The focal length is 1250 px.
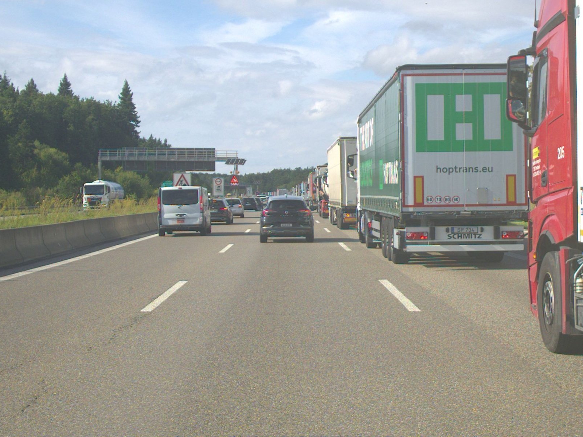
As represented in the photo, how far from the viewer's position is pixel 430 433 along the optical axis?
8129mm

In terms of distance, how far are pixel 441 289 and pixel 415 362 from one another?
8.38m

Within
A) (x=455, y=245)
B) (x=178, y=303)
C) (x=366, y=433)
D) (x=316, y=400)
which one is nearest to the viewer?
(x=366, y=433)

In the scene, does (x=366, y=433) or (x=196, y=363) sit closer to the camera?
(x=366, y=433)

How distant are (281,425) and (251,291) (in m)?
11.6

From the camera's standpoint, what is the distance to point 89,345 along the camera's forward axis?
505 inches

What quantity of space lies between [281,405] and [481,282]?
1264cm

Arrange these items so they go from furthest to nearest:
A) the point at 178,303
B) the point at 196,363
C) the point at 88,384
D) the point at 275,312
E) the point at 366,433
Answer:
the point at 178,303 → the point at 275,312 → the point at 196,363 → the point at 88,384 → the point at 366,433

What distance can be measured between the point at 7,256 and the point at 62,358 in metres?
17.4

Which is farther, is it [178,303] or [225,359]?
[178,303]

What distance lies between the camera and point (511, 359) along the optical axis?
1167cm

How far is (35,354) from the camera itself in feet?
40.1

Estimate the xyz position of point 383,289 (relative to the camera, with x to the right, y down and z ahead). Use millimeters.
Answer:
(1462, 1128, 19908)

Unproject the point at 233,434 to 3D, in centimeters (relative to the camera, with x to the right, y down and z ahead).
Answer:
(-37, 138, 799)

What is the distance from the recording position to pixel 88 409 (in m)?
9.08

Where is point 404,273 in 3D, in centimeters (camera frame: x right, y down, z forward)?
(219, 106, 2415)

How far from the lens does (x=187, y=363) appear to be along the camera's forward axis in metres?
11.5

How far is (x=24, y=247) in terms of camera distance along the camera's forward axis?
102 feet

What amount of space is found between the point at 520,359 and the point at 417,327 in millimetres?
2793

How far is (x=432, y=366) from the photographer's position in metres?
11.2

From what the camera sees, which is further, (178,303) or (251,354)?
(178,303)

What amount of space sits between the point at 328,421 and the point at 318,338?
15.9 feet

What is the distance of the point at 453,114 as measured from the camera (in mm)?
24286
